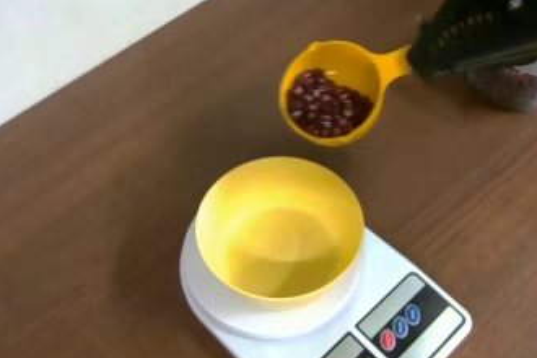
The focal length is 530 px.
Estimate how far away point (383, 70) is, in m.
0.32
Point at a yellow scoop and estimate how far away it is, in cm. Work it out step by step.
Pixel: (362, 70)
Endpoints: (281, 89), (383, 97)
Apparent span = √((383 − 281)² + (97 − 89)²) = 102 px
Real span ≈ 6.5 cm
Depth = focal length × real span ÷ apparent span = 530 × 6.5 ÷ 102 = 33.8 cm
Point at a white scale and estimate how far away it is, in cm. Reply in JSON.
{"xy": [344, 355], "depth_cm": 39.0}
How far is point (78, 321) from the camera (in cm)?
44.3
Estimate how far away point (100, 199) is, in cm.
50.7
